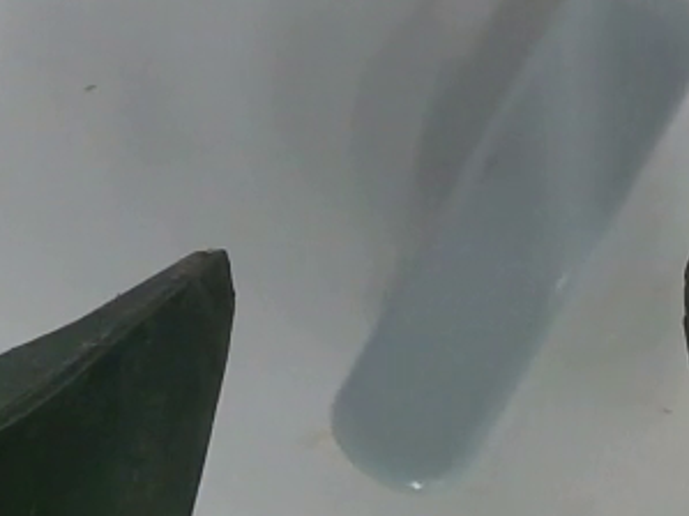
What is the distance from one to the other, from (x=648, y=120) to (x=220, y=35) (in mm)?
103

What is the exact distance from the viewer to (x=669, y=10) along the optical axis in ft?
0.601

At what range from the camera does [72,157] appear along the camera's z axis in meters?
0.236

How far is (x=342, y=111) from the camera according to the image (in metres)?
0.211

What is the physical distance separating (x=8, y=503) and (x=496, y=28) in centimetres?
14.7

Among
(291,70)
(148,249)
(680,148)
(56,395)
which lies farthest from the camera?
(148,249)

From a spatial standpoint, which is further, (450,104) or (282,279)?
(282,279)

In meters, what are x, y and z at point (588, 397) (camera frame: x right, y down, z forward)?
(0.056, 0.032, 0.206)

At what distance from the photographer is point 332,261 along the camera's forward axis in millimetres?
220

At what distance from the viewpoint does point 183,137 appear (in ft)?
0.740

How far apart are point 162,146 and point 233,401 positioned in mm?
66

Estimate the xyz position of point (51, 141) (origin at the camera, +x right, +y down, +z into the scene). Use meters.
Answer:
(-0.073, -0.030, 0.237)

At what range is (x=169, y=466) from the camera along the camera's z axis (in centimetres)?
12.6

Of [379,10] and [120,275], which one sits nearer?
[379,10]

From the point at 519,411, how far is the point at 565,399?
11 mm

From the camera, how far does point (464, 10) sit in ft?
0.648

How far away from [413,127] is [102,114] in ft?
0.262

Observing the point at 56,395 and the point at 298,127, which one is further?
the point at 298,127

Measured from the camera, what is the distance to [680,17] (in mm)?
183

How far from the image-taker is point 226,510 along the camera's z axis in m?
0.243

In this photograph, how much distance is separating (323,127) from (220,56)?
1.22 inches

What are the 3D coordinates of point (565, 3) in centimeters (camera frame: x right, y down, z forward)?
(4.8, -5.6, 19.0)

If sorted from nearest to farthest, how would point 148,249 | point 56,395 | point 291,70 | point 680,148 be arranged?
point 56,395
point 680,148
point 291,70
point 148,249
